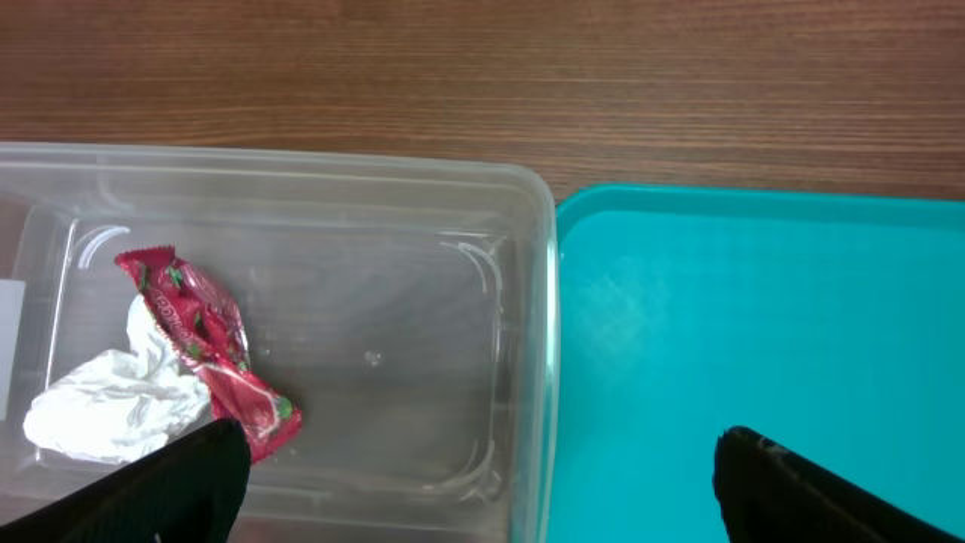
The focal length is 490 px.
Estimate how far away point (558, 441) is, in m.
0.296
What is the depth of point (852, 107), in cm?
31.6
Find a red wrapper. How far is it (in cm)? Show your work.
Pixel: (204, 340)
Edges: (153, 247), (279, 446)
Size in the image = √((279 - 153)² + (446 - 247)²) = 236 px
True size ≈ 13.0 cm
Depth = focal length · true size / size in the image = 490 · 13.0 / 236 = 27.0 cm
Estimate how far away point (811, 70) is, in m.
0.320
